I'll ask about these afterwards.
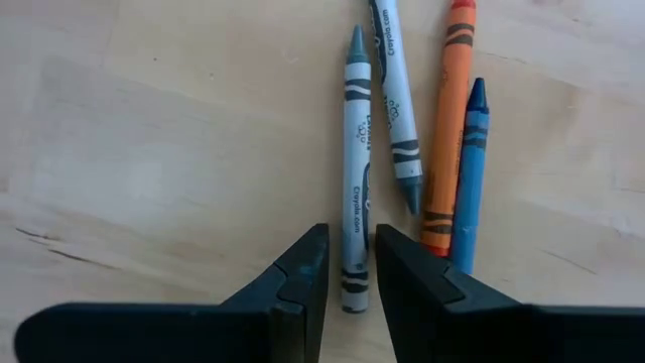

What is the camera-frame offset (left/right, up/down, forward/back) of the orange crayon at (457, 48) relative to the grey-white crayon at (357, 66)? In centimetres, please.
Right 3.2 cm, up 0.6 cm and forward 0.2 cm
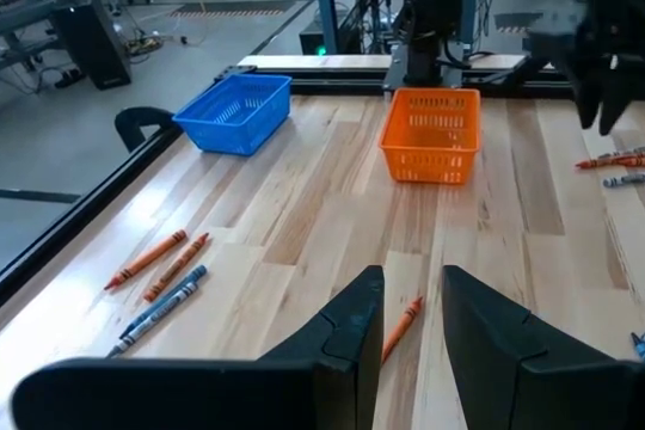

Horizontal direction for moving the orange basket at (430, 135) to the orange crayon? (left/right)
Left
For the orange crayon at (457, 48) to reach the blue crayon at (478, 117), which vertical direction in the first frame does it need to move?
Down
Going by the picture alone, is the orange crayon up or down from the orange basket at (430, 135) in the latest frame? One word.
Down
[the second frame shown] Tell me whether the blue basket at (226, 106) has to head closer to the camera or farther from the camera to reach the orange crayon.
Closer
